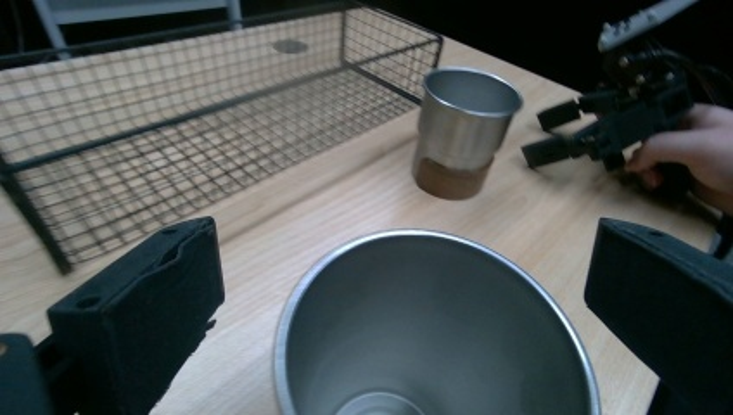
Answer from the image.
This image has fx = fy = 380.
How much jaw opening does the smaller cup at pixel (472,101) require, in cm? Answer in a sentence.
The smaller cup at pixel (472,101) measures 6.6 cm across.

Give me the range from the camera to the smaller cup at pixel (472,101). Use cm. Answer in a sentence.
Relative to the camera, the smaller cup at pixel (472,101) sits at a depth of 33.1 cm.

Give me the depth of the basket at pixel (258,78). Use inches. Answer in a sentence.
The basket at pixel (258,78) sits 17.3 in from the camera.

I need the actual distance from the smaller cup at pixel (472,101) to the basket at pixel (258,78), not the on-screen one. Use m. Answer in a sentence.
Going straight from the smaller cup at pixel (472,101) to the basket at pixel (258,78) covers 0.253 m.

